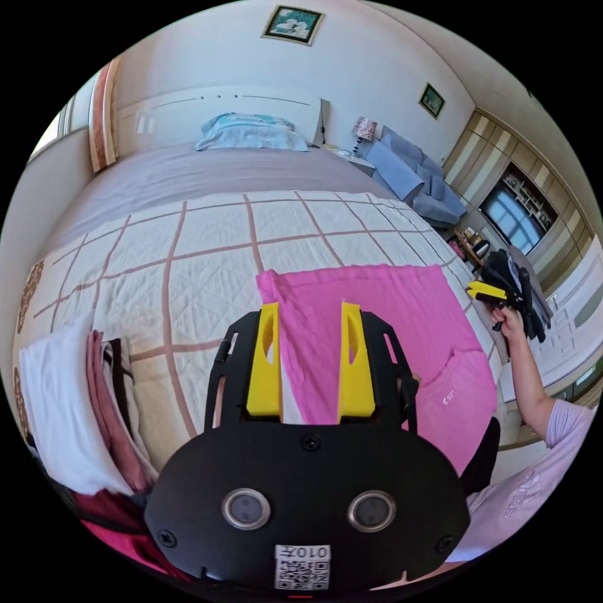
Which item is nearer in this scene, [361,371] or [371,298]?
[361,371]

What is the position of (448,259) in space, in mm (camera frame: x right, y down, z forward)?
(669, -225, 630)

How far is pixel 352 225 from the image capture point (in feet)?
1.686

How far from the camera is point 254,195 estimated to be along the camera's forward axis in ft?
1.582

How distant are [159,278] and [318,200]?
0.548 metres

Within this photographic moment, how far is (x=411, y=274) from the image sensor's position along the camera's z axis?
1.496 ft

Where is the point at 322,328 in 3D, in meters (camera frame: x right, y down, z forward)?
(0.032, 0.035, 0.295)

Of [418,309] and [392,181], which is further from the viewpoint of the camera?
[392,181]

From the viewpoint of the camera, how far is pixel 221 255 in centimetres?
32.6

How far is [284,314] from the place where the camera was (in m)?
0.289

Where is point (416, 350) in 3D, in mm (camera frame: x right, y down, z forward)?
(237, 90, 318)

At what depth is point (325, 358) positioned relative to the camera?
0.883ft

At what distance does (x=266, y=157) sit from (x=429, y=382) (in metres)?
1.211

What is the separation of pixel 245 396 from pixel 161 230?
0.475 m

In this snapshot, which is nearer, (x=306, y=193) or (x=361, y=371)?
(x=361, y=371)

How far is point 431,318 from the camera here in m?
0.386

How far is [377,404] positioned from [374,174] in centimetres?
237.1

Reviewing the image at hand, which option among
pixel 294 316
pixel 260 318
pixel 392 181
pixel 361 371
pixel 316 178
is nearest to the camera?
pixel 361 371

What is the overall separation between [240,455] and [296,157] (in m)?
1.271

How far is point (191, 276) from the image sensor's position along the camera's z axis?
28.5 centimetres

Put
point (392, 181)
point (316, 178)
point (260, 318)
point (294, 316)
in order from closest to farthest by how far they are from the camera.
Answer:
point (260, 318) < point (294, 316) < point (316, 178) < point (392, 181)

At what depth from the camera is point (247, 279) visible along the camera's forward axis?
313 mm

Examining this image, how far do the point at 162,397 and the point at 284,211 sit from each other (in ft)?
1.683
